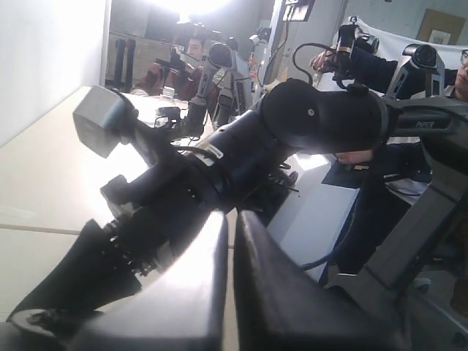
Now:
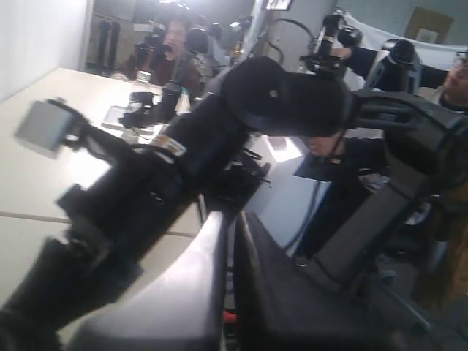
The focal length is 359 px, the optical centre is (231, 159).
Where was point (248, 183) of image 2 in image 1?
[276, 193]
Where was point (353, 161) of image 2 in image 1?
[381, 167]
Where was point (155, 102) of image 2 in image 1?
[182, 116]
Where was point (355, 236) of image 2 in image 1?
[407, 244]
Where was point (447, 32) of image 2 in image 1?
[460, 32]
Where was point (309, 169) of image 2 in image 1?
[336, 176]
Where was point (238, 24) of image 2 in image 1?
[256, 37]
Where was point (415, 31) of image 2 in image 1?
[428, 33]
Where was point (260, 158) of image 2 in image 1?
[289, 167]
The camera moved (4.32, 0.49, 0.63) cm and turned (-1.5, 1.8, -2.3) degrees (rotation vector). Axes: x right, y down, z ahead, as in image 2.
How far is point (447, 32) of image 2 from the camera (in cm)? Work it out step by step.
Same point in image 1: (460, 32)
Lens distortion: small
With the camera's turn undone = (460, 32) rotated by (1.5, -1.8, 2.3) degrees = (451, 33)
Shift in x = 451 - 447 = 4 px, too small to triangulate
Depth: about 344.2 cm
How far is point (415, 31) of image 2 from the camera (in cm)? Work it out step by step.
Same point in image 1: (428, 33)
Lens distortion: small
With the camera's turn undone = (428, 33) rotated by (1.5, -1.8, 2.3) degrees = (420, 32)
Shift in x = 420 - 415 = 5 px, too small to triangulate
Depth: about 345.2 cm
